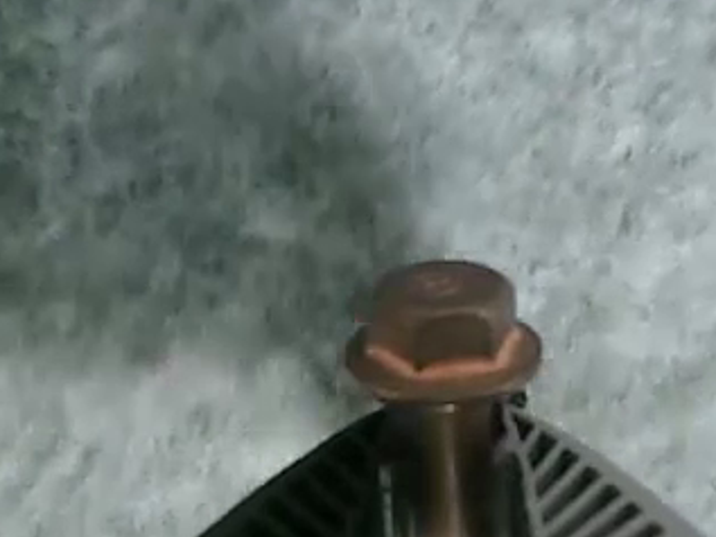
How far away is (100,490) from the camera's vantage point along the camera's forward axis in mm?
143

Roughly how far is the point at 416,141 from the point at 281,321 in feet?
0.099

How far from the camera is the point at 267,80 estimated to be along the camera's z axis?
134 millimetres

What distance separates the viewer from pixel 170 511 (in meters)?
0.143

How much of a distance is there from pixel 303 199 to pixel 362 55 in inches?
0.80

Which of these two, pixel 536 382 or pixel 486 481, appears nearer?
pixel 486 481

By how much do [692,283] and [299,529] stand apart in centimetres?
6.5

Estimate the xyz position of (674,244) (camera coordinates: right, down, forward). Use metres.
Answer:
(0.043, -0.003, 0.136)

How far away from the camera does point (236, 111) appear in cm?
13.5

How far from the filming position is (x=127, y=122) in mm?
135

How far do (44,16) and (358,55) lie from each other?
0.039m

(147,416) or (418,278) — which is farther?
(147,416)

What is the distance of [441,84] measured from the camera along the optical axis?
13.4cm

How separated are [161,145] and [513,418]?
57 millimetres

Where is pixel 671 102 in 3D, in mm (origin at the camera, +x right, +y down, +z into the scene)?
(42, -22, 133)

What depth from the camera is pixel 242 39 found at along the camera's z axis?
133 mm

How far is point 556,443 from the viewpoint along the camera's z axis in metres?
0.116

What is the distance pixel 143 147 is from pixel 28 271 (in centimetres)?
2.2

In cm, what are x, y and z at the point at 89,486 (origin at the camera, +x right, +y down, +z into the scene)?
(-3.6, 2.9, 14.2)

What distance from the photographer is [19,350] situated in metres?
0.140
